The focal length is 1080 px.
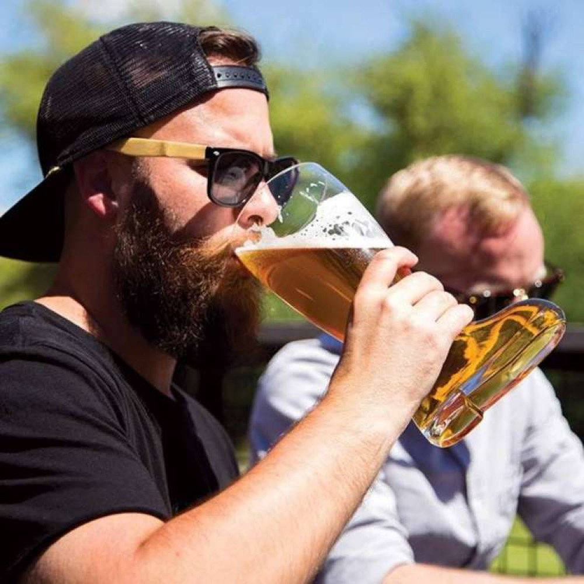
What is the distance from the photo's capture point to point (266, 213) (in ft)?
6.39

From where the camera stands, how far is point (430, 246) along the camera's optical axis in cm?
311

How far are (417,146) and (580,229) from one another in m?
6.68

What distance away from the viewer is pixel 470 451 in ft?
9.22

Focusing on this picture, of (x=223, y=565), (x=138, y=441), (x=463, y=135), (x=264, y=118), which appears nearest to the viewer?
(x=223, y=565)

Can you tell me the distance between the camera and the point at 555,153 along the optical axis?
2323 cm

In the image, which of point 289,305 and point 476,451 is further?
point 476,451

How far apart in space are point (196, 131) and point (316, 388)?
2.84 feet

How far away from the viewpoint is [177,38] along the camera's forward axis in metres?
2.25

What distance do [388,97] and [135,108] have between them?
22768 mm

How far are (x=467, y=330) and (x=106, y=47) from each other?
98cm

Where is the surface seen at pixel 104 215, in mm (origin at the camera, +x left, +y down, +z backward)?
(379, -156, -2182)

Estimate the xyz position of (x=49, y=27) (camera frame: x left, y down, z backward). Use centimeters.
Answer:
(591, -646, -2625)

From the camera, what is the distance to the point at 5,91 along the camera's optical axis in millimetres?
24922

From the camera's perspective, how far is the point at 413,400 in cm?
167

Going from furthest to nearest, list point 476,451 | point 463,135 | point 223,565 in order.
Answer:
point 463,135 → point 476,451 → point 223,565

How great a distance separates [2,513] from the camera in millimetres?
1579

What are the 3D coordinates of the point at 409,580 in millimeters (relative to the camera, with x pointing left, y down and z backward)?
(-257, 630, -2348)

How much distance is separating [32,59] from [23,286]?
6724 mm

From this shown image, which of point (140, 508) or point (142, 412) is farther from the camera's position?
point (142, 412)

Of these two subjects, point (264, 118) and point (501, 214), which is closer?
point (264, 118)

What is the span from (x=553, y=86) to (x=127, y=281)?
24417 millimetres

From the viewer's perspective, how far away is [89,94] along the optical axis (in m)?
2.20
